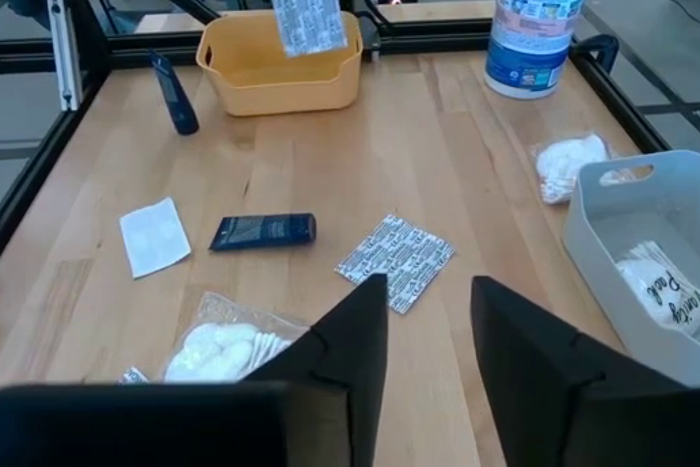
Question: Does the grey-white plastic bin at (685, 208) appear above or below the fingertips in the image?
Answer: above

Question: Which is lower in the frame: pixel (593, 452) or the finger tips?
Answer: pixel (593, 452)

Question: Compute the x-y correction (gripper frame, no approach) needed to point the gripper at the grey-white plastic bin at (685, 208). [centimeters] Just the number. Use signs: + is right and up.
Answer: 28.5, -8.8

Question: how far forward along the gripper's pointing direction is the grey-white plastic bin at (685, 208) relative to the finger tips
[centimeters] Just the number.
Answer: 32.3

